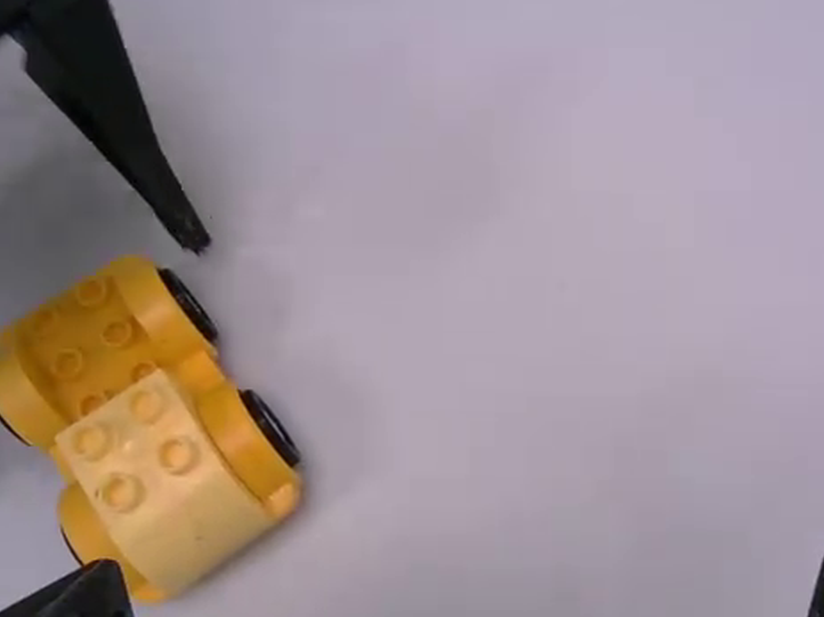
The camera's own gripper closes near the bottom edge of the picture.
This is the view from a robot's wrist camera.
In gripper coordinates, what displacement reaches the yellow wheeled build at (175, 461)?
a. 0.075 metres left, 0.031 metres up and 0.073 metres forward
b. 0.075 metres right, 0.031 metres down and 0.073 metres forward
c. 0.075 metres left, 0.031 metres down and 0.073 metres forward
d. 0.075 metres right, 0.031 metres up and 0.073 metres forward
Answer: c
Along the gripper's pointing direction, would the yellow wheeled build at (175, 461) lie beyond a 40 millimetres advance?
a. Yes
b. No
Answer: a
